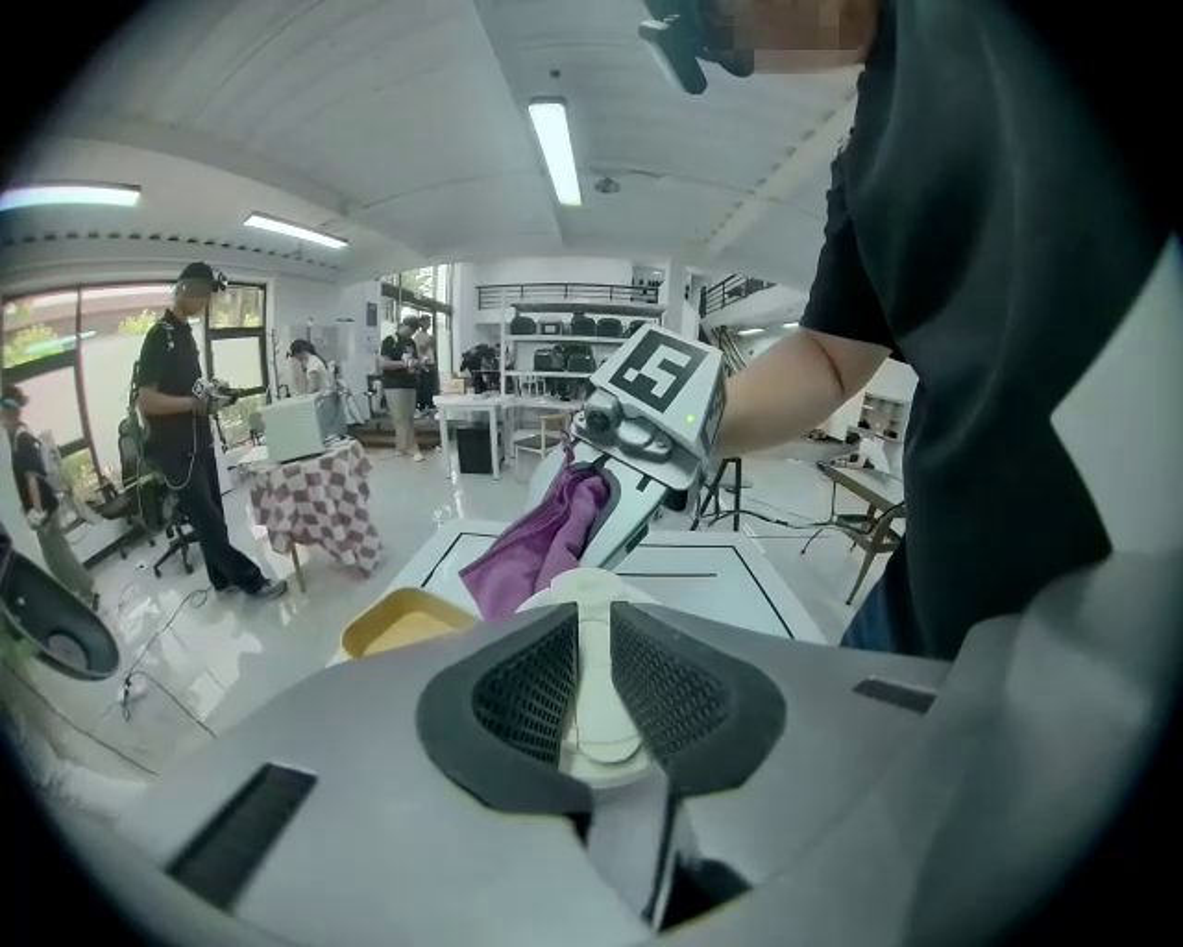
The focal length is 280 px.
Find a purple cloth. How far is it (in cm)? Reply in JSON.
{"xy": [544, 544], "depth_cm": 16.8}
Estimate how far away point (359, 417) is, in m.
4.082
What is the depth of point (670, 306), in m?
3.453
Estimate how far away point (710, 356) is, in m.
0.170
